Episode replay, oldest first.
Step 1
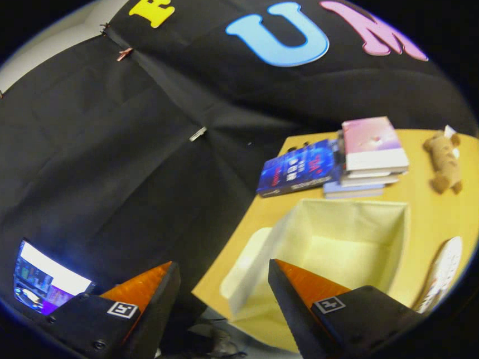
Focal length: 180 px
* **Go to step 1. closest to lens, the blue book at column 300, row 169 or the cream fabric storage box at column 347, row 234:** the cream fabric storage box
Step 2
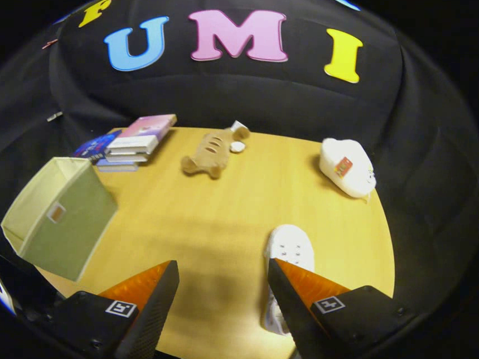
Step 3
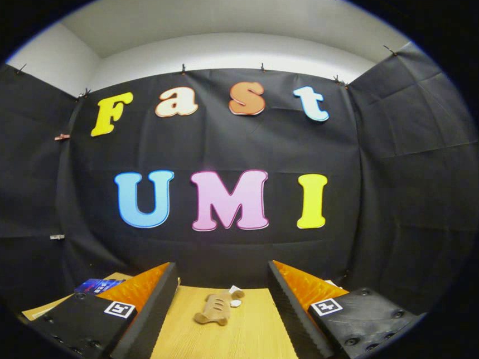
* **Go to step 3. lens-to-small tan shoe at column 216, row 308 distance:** 45.6 centimeters
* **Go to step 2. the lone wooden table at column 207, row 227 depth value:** 36.5 centimeters
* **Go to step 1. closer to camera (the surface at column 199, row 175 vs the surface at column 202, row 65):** the surface at column 202, row 65
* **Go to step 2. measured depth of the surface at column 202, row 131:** 74.4 centimeters
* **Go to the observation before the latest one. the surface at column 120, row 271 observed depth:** 26.4 centimeters
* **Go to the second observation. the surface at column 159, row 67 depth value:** 57.0 centimeters
